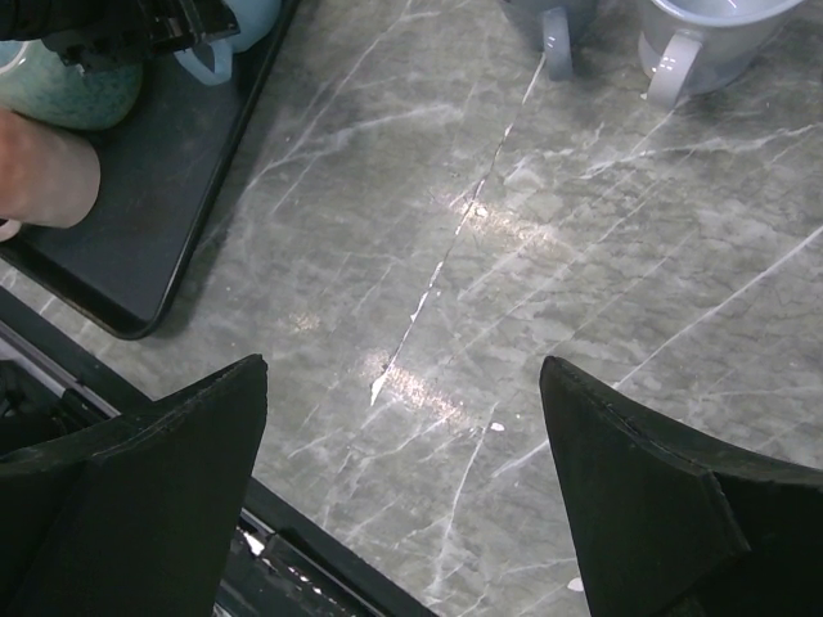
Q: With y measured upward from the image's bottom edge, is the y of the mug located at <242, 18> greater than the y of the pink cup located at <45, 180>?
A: Yes
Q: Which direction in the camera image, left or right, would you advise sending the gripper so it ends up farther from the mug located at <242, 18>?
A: Right
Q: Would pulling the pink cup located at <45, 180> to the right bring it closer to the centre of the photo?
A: Yes
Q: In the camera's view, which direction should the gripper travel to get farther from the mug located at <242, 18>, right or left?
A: Right
